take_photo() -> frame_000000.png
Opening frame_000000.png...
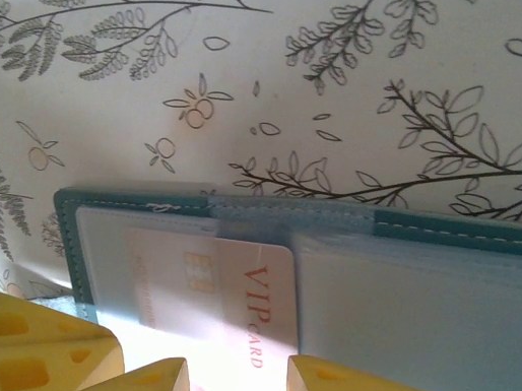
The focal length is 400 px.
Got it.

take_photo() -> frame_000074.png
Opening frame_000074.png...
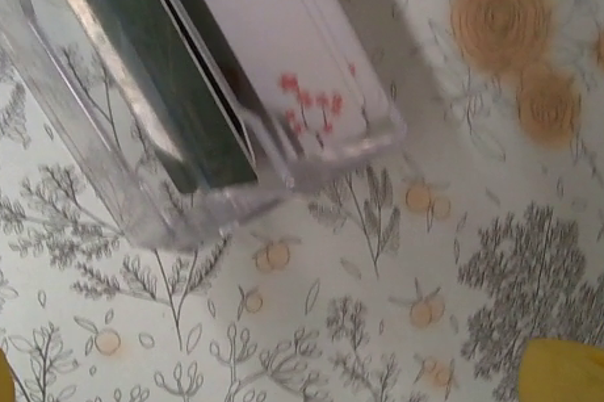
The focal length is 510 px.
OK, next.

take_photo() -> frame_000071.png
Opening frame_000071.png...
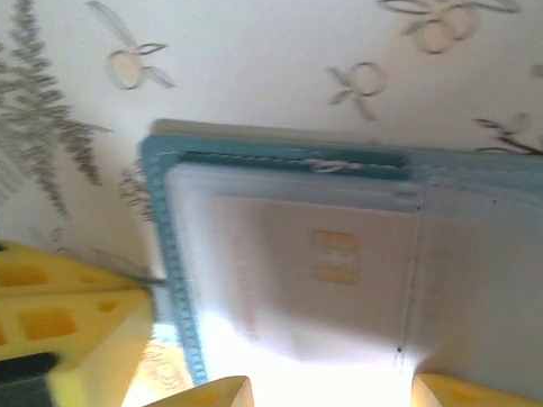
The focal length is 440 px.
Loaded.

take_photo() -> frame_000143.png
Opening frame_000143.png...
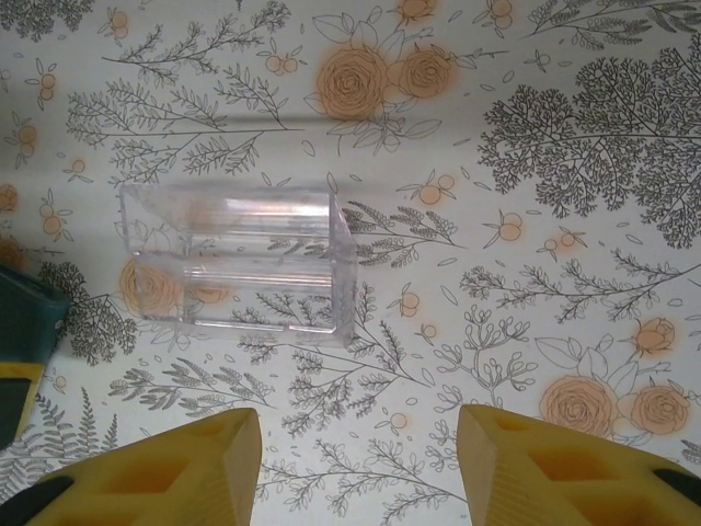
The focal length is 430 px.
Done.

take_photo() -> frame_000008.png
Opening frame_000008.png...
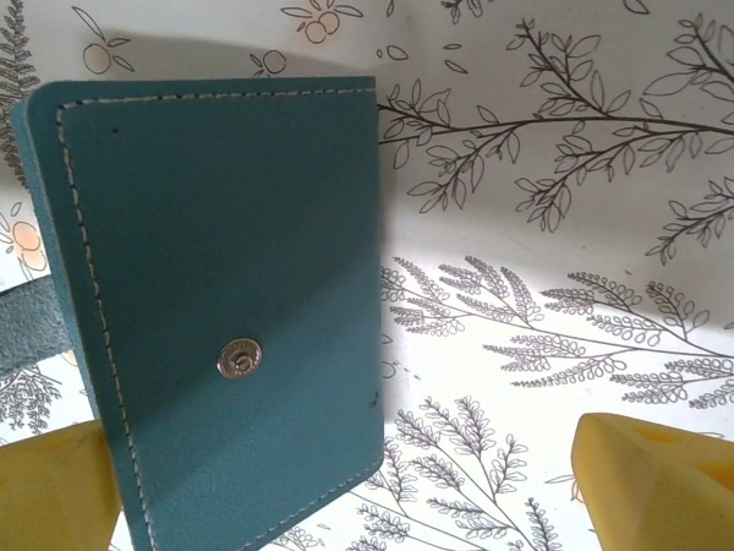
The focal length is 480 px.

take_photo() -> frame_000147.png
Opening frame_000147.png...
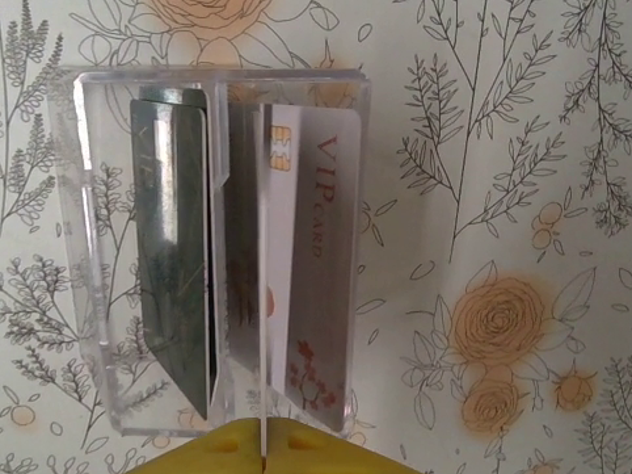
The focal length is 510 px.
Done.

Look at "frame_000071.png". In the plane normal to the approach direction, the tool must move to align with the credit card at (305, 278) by 0.6 cm to the left and 2.4 cm up.
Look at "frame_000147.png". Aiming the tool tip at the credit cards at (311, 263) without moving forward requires 1.3 cm to the right and 1.3 cm up.
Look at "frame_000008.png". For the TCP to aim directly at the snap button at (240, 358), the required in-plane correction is 2.3 cm to the left and 1.2 cm up.
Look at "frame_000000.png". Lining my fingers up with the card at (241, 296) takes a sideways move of 0.1 cm to the right.
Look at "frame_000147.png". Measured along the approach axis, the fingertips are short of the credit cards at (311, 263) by 4.7 cm.
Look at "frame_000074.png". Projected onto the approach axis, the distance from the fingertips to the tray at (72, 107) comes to 9.8 cm.
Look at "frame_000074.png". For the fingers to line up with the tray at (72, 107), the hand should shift 6.4 cm to the left.
